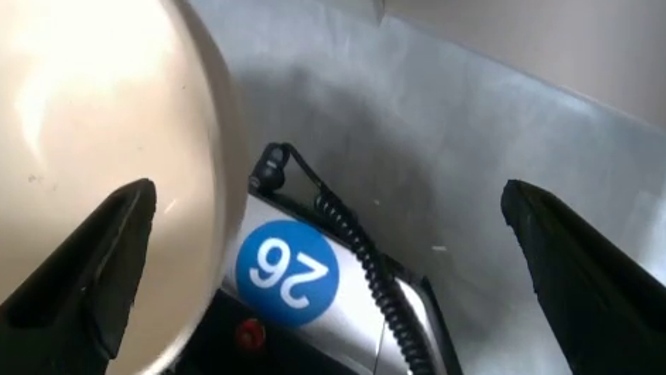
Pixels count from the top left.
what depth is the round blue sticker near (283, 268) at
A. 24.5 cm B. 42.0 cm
B
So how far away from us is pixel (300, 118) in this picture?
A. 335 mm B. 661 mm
B
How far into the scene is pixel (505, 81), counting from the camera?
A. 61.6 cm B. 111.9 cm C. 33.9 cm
A
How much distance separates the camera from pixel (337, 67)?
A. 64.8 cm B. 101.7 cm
A
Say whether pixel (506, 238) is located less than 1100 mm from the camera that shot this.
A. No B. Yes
B
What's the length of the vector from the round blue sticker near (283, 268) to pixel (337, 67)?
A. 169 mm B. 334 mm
B
